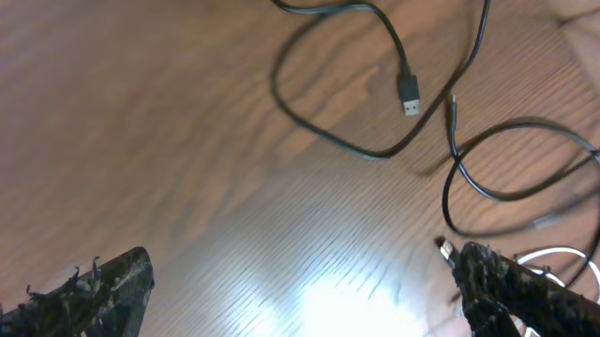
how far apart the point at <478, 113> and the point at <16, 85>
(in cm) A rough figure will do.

40 centimeters

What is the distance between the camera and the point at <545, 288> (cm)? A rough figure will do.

Somewhere near 7 centimeters.

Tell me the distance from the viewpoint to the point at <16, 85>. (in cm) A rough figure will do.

Its depth is about 24 centimeters.

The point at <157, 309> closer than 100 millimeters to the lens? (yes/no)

No

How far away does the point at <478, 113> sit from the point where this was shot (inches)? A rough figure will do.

Somewhere near 11 inches.

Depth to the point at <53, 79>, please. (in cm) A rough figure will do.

Roughly 24 centimeters from the viewpoint.

